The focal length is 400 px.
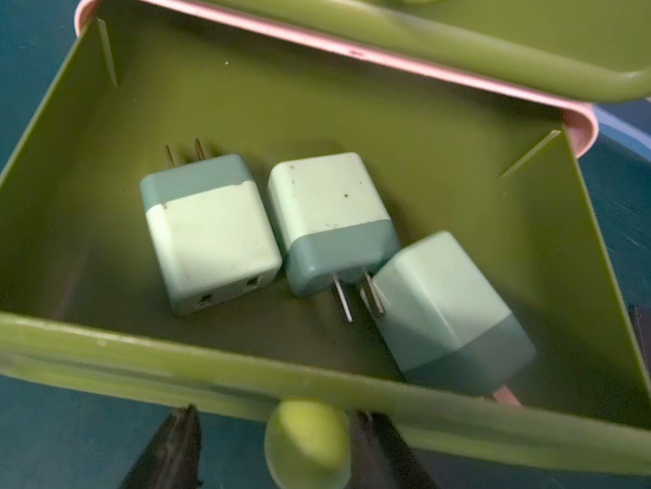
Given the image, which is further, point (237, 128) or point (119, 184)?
point (237, 128)

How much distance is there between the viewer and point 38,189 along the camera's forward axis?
11.5cm

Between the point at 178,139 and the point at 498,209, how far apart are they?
5.85 inches

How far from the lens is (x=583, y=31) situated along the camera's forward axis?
0.420 feet

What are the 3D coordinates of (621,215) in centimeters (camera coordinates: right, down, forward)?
(24.8, -2.5, 38.4)

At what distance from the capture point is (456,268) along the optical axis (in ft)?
0.520

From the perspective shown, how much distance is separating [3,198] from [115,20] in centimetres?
7.6

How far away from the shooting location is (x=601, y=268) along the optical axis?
0.159 metres

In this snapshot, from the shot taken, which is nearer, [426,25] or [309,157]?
[426,25]

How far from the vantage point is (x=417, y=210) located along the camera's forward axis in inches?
7.84

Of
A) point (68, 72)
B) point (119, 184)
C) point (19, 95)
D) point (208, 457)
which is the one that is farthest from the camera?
point (19, 95)

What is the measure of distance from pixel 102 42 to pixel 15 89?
184 mm

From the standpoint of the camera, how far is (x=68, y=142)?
0.413ft

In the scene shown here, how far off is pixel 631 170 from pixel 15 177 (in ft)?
1.608

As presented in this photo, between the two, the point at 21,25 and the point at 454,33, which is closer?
the point at 454,33

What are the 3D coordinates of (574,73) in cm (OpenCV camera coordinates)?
(7.7, -5.1, 13.7)

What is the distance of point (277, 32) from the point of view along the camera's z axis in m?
0.127

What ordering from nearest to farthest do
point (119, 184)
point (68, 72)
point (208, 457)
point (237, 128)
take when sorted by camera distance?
point (68, 72) → point (119, 184) → point (237, 128) → point (208, 457)

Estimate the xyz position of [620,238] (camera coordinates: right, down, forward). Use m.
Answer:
(0.236, -0.006, 0.368)

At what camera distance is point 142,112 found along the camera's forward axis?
0.156 m

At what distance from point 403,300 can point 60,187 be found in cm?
13.1

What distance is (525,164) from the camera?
0.630 ft
